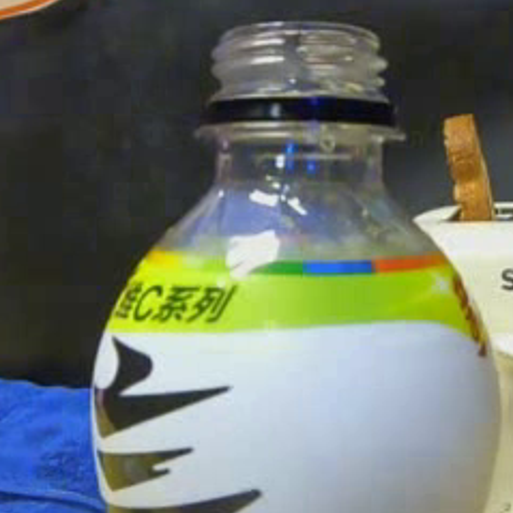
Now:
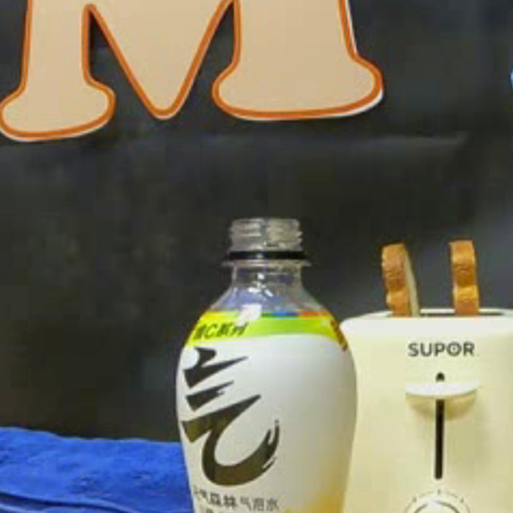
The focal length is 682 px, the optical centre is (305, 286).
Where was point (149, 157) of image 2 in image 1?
[127, 28]
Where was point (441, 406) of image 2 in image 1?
out of view
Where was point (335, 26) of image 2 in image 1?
out of view
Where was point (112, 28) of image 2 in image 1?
out of view
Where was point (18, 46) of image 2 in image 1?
out of view
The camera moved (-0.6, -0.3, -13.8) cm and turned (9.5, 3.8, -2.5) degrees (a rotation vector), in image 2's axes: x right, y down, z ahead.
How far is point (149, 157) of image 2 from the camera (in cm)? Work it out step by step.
In image 1: (127, 28)
Lens distortion: too large to triangulate
Estimated depth ≈ 60.3 cm
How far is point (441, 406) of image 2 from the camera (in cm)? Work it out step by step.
In image 1: out of view, so can't triangulate
Estimated depth ≈ 34.1 cm
